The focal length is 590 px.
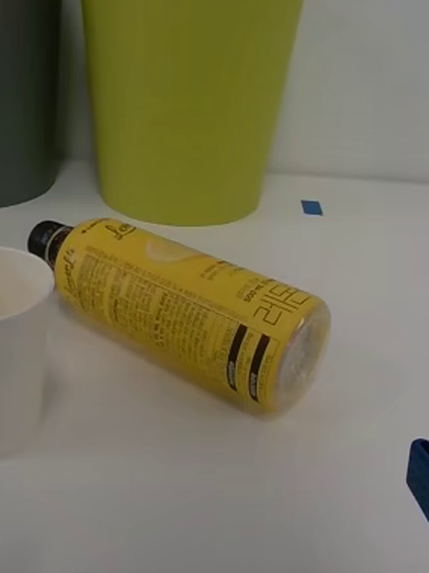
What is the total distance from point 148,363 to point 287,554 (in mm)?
142

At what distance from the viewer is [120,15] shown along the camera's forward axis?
44.7 centimetres

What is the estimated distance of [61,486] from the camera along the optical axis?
26.6 centimetres

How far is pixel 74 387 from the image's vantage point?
0.328 metres

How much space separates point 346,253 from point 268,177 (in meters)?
0.195

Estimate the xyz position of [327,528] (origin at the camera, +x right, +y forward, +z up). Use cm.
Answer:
(4.9, 26.0, -10.6)

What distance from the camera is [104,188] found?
0.556 m

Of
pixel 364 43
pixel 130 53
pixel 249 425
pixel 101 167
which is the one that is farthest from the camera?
pixel 364 43

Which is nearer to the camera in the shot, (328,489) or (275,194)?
(328,489)

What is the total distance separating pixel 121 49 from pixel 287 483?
34.9 centimetres

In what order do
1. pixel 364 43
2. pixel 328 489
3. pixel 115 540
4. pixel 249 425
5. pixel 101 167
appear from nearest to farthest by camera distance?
pixel 115 540, pixel 328 489, pixel 249 425, pixel 101 167, pixel 364 43

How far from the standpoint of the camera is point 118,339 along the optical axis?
0.371m

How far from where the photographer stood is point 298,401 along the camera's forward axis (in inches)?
13.20

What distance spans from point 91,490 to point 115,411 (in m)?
0.055

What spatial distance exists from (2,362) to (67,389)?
86 millimetres

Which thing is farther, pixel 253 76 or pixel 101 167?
pixel 101 167

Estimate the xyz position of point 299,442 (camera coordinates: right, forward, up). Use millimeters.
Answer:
(44, 306, -80)

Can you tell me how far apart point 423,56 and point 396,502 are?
1.671 feet

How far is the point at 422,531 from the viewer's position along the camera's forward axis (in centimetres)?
26.4

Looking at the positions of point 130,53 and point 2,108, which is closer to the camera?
point 130,53

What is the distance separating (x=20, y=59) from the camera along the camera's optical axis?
48.1 centimetres

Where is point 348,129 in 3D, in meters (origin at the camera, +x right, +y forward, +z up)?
(0.149, 0.669, 0.176)

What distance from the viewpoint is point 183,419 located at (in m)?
0.313
